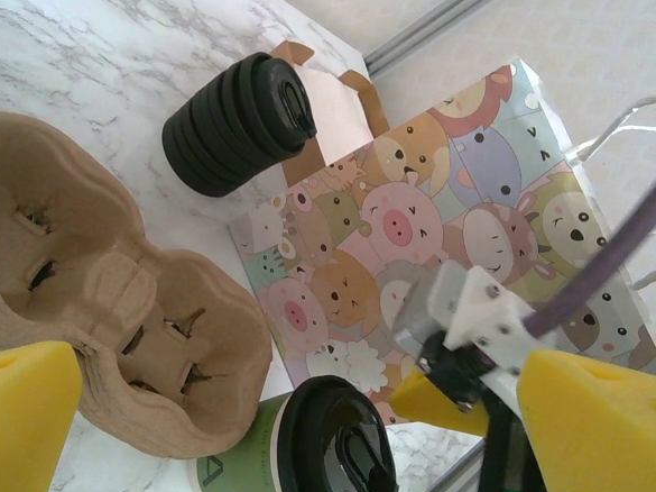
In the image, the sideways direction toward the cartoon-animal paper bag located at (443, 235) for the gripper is right.
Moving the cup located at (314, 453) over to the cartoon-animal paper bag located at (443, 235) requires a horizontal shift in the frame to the right.
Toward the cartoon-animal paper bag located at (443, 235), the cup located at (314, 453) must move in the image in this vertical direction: up.
